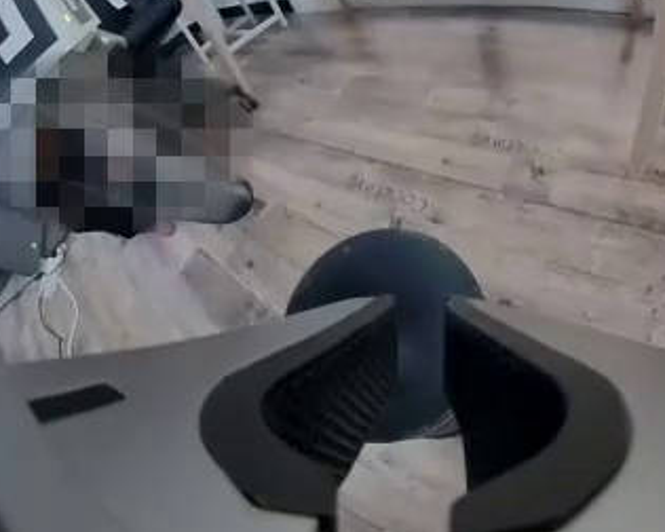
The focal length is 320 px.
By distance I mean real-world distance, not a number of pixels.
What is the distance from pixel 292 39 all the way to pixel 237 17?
750 millimetres

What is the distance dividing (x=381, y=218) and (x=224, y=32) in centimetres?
166.3

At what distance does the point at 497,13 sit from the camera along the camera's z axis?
0.739 m

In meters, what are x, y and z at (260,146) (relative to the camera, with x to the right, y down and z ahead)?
(-0.225, -0.338, 0.922)

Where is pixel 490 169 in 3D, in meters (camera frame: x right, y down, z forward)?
(0.311, -0.178, 0.559)

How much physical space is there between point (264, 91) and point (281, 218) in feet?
2.050

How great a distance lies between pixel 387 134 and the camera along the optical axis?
72.4 centimetres

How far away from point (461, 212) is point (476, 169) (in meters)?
0.104

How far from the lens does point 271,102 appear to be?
1.021 meters

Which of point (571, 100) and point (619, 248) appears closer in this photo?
point (619, 248)

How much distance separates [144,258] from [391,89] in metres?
0.853

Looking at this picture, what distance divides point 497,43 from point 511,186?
542mm

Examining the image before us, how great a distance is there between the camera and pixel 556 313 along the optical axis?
42.4 cm

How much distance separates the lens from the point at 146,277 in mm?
882

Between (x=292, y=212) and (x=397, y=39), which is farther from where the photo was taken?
(x=397, y=39)

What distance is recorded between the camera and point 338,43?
104.1 cm

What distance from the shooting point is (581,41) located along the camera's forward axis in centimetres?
54.4

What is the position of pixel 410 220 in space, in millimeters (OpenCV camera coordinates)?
(148, -83, 604)

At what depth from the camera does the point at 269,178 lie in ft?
2.751

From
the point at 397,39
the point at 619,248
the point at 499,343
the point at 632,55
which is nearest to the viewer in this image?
the point at 499,343

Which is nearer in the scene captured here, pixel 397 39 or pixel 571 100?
pixel 571 100

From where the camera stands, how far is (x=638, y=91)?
43.0 centimetres

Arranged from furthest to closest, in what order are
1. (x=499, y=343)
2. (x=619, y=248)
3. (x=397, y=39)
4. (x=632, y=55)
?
(x=397, y=39), (x=632, y=55), (x=619, y=248), (x=499, y=343)
